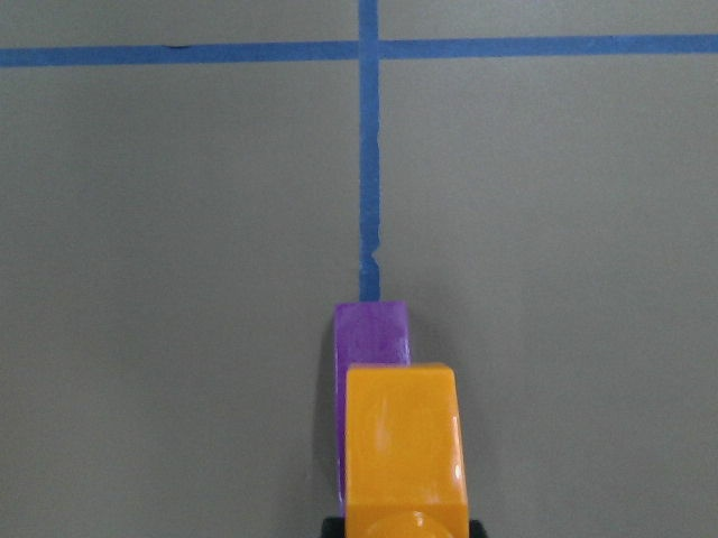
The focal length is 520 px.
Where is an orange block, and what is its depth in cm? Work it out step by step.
Position in the image: (405, 458)
Opposite edges: (346, 451), (461, 451)
Size in the image = 461 − 346 = 115 px
Physical size ≈ 3.5 cm
Depth = focal length × physical size ÷ size in the image = 520 × 3.5 ÷ 115 = 15.8 cm
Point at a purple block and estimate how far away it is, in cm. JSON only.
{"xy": [370, 330], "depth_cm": 21.7}
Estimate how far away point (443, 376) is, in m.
0.168
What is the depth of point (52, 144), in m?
0.256
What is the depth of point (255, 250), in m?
0.248
